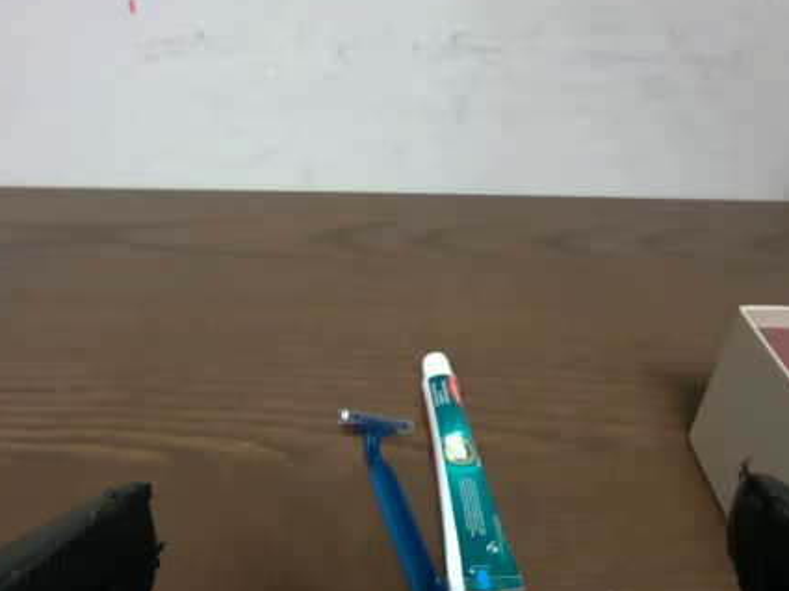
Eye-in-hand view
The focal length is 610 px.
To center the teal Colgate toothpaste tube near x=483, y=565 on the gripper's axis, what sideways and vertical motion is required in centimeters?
2.3 cm right, 14.7 cm down
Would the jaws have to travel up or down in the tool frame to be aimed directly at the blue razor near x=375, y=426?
down
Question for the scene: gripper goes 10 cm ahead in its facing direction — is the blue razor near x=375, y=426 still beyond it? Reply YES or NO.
YES
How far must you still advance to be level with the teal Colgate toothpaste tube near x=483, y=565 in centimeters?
approx. 11.2 cm
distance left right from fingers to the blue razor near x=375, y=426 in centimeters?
3.0 cm left
